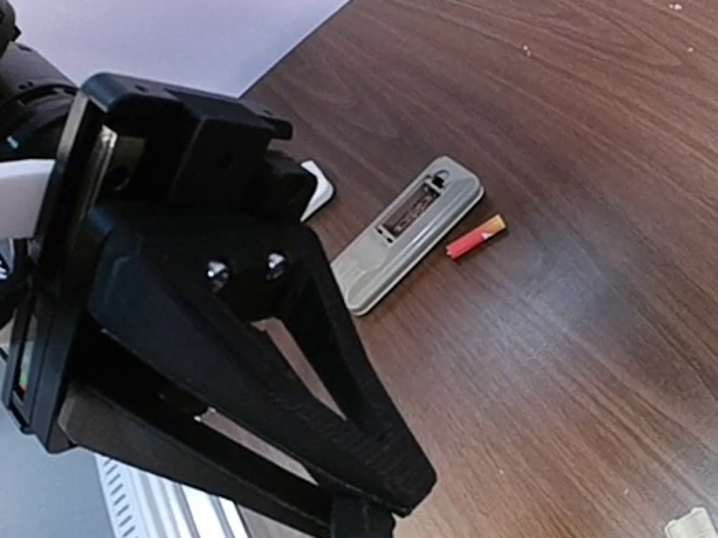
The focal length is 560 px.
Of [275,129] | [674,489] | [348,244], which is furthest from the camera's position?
[348,244]

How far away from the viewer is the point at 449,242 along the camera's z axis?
39.6 cm

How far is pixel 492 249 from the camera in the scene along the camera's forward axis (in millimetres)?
376

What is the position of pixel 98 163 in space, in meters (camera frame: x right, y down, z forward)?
(-0.055, -0.023, 0.108)

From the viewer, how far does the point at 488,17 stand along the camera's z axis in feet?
1.627

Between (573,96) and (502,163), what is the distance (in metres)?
0.081

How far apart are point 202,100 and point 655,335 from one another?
276mm

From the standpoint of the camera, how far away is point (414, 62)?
1.691ft

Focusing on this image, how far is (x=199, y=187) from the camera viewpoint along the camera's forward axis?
129mm

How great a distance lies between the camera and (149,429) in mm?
112

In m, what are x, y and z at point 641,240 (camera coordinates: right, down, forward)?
(0.177, -0.018, 0.323)

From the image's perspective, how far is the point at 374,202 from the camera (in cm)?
45.0

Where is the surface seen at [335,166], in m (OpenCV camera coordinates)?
(-0.021, -0.092, 0.497)

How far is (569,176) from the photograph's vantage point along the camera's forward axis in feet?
1.219

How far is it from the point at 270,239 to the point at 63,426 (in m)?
0.070

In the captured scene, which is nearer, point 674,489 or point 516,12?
point 674,489

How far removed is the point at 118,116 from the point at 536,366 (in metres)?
0.280

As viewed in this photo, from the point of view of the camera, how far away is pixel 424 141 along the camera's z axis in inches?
17.99

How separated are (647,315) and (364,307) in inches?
7.51

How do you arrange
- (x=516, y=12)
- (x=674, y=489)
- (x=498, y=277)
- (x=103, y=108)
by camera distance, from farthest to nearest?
1. (x=516, y=12)
2. (x=498, y=277)
3. (x=674, y=489)
4. (x=103, y=108)

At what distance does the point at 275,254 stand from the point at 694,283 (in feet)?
0.879

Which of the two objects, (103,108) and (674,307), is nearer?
(103,108)
